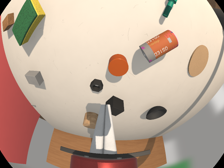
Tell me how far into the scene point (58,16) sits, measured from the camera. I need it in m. 0.086 m
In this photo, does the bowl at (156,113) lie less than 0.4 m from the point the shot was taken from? Yes
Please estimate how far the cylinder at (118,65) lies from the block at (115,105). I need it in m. 0.106 m
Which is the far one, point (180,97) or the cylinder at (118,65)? Point (180,97)
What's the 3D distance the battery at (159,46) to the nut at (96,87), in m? 0.154 m
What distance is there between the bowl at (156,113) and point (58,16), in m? 0.401 m
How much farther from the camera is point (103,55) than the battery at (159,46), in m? 0.047 m
